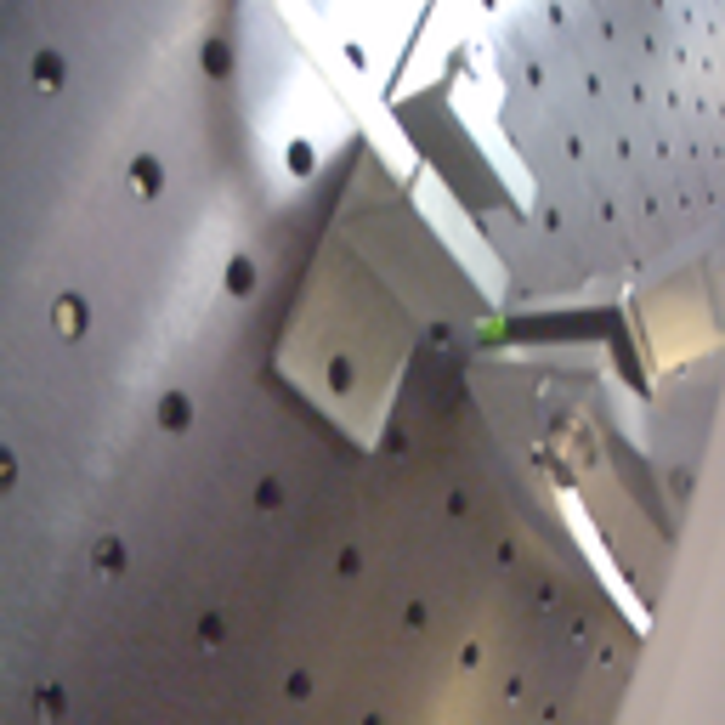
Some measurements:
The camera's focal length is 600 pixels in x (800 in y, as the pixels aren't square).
Q: Range to the spot at (297, 331)?
A. 26 mm
B. 124 mm
C. 57 mm
A: B
Q: From this vantage point, how far off is the spot at (648, 546)?
A. 110 mm
B. 223 mm
C. 156 mm
A: B
Q: Depth of the spot at (127, 201) from the viewer?
A. 106 mm
B. 22 mm
C. 10 mm
D. 49 mm
A: A
Q: What is the distance between the camera and the spot at (427, 42)?
A. 144 mm
B. 66 mm
A: A
